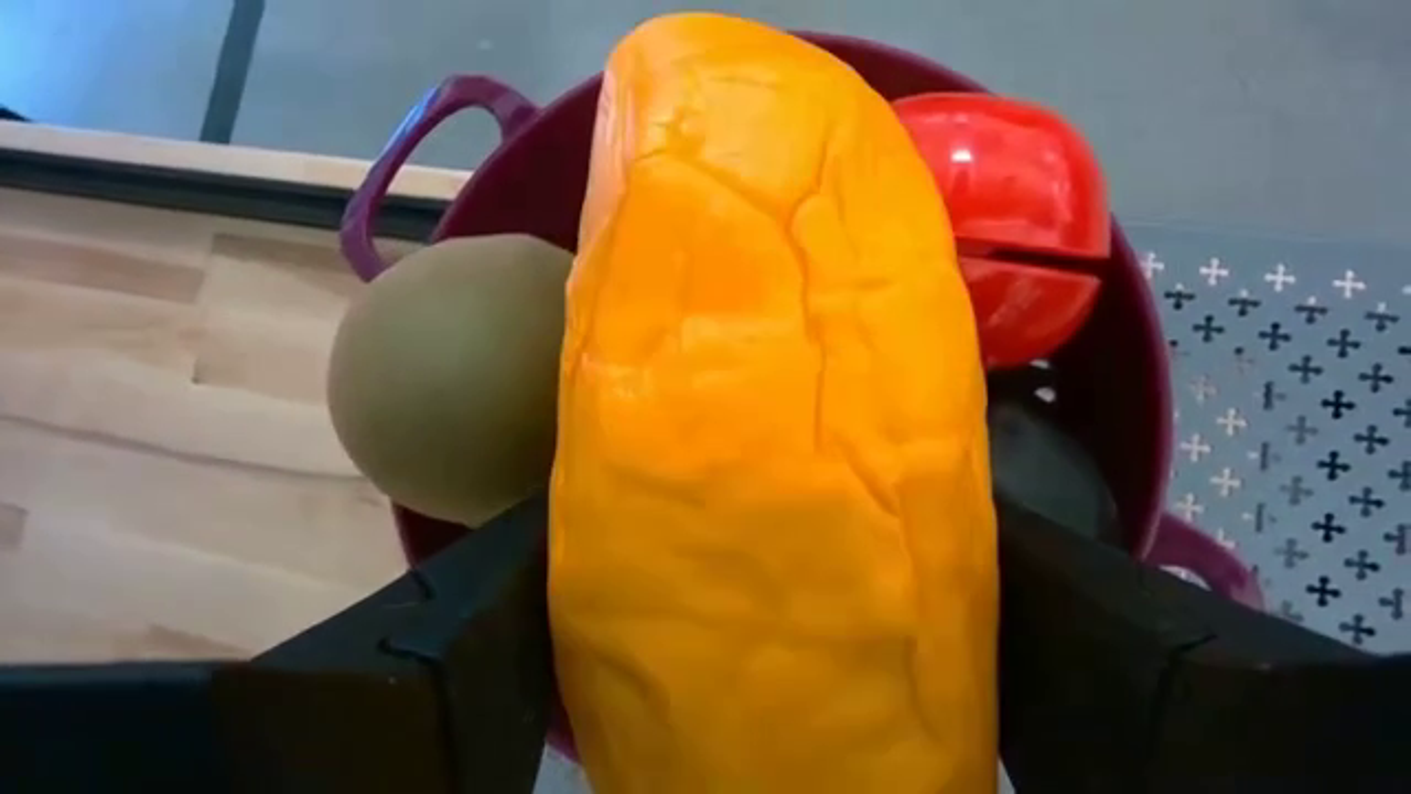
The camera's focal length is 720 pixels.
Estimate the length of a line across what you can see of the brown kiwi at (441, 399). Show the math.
True size ≈ 4.8 cm
Edge pixels: (430, 517), (457, 238)
Size in the image = √((457 - 430)² + (517 - 238)²) = 280 px
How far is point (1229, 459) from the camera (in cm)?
30.0
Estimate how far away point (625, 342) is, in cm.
7.5
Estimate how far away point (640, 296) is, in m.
0.075
